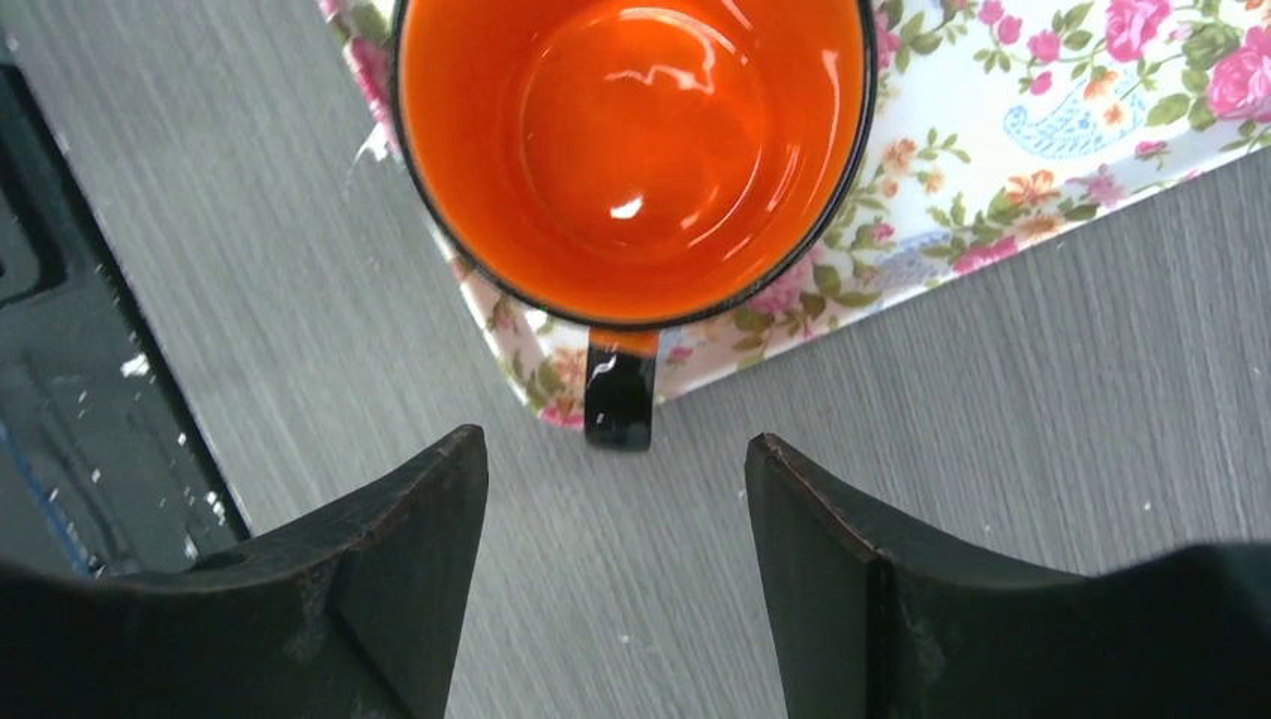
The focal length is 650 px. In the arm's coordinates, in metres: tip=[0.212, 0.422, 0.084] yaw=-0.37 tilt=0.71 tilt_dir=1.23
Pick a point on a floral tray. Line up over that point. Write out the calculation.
Floral tray: at (1061, 104)
Going straight down, the gripper lands at: (614, 445)
Gap right in the image: about 0.130 m
Gap up in the image: about 0.088 m
Image right, in the arm's axes = (cos(yaw), sin(yaw)) = (cos(-0.37), sin(-0.37)) = (0.932, -0.362)
Image up, in the arm's axes = (-sin(yaw), cos(yaw)) = (0.362, 0.932)
Move = gap right * image right + gap up * image up = 0.130 * (0.932, -0.362) + 0.088 * (0.362, 0.932) = (0.153, 0.035) m
New position = tip + move = (0.212, 0.422) + (0.153, 0.035) = (0.365, 0.457) m
Distance to move = sqrt(0.153^2 + 0.035^2) = 0.157 m
Already lined up (within 0.02 m)? 0.157 >= 0.02, so no
